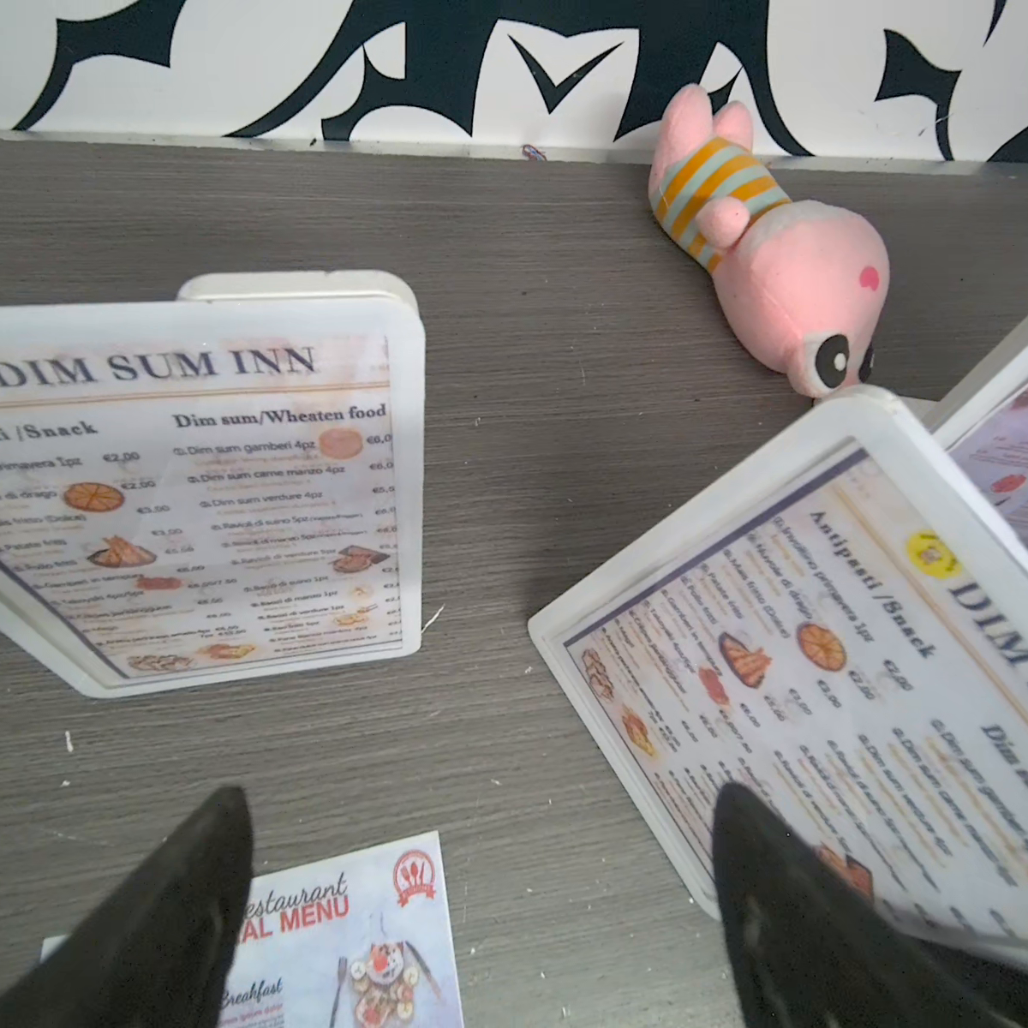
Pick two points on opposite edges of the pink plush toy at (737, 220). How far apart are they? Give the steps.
Physical span ≈ 18.8 cm
Edge pixels: (657, 145), (871, 346)
Apparent span = √((871 − 657)² + (346 − 145)²) = 294 px
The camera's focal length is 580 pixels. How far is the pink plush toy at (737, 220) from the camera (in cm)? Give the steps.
Depth = focal length × physical span / apparent span = 580 × 18.8 / 294 = 37.1 cm
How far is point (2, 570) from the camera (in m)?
0.20
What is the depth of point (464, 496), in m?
0.35
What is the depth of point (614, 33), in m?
0.42
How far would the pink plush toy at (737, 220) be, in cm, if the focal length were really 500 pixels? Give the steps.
Depth = focal length × physical span / apparent span = 500 × 18.8 / 294 = 32.0 cm
